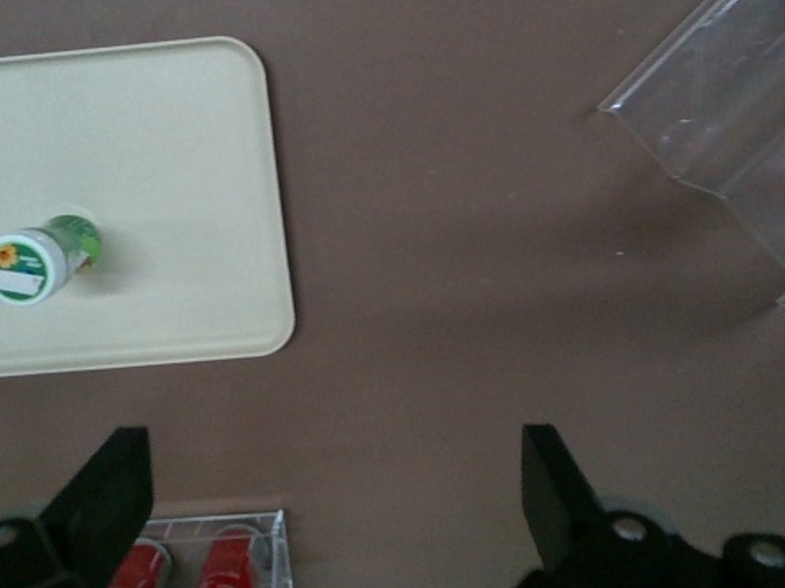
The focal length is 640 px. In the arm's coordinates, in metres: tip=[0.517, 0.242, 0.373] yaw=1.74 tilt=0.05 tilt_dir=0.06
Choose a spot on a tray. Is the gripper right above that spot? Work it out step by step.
Tray: pixel (174, 147)
Where the gripper would land: (371, 196)
Gap right in the picture ≈ -0.161 m
Gap up in the picture ≈ 0.045 m
Picture right, in the arm's axes = (cos(yaw), sin(yaw)) = (cos(1.74), sin(1.74)) = (-0.168, 0.986)
Picture up, in the arm's axes = (-sin(yaw), cos(yaw)) = (-0.986, -0.168)
Move = gap right * picture right + gap up * picture up = -0.161 * (-0.168, 0.986) + 0.045 * (-0.986, -0.168) = (-0.017, -0.166) m
Target = tip + move = (0.517, 0.242) + (-0.017, -0.166) = (0.500, 0.076) m
Length of the move = sqrt((-0.017)^2 + (-0.166)^2) = 0.167 m
Lined up (within 0.02 m)? 0.167 >= 0.02, so no
